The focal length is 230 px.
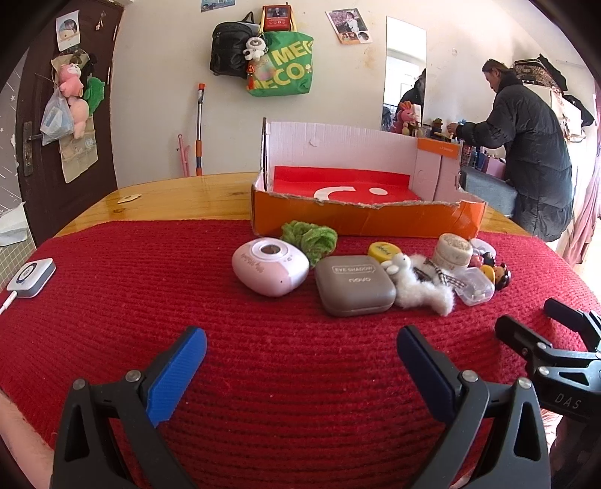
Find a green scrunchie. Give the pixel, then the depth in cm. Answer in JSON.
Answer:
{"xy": [310, 237], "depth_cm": 17.1}

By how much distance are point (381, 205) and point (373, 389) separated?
0.145 metres

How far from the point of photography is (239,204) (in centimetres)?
30.6

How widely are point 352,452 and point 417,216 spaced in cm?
20.1

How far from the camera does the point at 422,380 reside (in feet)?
0.244

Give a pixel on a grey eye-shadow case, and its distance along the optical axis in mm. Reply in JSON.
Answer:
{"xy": [355, 284], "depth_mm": 137}

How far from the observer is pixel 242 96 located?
3.293ft

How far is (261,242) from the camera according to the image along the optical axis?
159 millimetres

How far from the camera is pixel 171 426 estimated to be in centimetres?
7.2

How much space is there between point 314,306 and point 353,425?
0.256 feet

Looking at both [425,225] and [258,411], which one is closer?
[258,411]

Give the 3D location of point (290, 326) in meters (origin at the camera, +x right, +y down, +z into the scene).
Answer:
(-0.006, 0.038, 0.130)

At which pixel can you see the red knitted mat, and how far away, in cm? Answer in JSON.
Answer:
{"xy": [263, 376], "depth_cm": 10.2}

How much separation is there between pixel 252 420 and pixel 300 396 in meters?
0.025

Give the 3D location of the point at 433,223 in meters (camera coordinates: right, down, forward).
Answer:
(0.138, -0.040, 0.210)

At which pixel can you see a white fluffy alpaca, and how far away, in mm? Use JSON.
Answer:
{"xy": [419, 286], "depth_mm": 142}

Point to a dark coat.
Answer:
[533,150]

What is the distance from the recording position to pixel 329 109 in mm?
1093

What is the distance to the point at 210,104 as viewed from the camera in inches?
39.44

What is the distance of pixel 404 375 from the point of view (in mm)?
102

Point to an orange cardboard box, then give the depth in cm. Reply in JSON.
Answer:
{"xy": [360, 218], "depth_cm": 20.1}

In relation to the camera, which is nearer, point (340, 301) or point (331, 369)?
point (331, 369)

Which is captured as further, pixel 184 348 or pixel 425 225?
pixel 425 225
